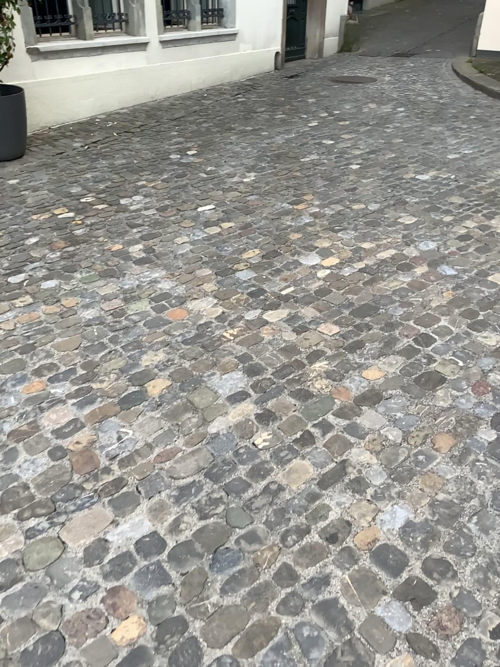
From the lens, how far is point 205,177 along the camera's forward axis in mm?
4410

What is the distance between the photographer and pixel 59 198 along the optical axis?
4.04 metres

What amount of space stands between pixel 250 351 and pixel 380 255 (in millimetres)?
1218

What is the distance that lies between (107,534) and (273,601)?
535 mm

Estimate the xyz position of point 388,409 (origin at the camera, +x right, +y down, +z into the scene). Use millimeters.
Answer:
(529, 315, 2098)

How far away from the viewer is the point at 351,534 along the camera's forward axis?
1.64 m

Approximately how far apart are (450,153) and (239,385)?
12.3 ft

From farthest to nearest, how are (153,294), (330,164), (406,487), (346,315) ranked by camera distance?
(330,164)
(153,294)
(346,315)
(406,487)

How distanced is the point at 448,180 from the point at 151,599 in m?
3.87

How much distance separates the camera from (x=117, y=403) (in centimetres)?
214

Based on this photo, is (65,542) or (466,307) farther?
(466,307)

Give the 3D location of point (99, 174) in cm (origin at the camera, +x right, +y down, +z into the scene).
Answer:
(-122, -124, 450)

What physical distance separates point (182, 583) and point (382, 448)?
0.82 m

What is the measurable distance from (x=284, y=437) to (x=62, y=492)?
0.77 meters

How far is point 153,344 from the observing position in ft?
8.07

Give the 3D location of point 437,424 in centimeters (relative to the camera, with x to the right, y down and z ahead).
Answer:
(69, 36, 203)

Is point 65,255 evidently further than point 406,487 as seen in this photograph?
Yes

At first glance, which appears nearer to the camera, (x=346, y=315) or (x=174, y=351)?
(x=174, y=351)

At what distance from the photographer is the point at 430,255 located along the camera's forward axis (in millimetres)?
3199

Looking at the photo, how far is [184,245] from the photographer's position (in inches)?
131

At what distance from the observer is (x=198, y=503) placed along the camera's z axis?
174cm

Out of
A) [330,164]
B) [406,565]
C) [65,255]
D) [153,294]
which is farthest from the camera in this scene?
[330,164]

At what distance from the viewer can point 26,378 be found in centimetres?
228
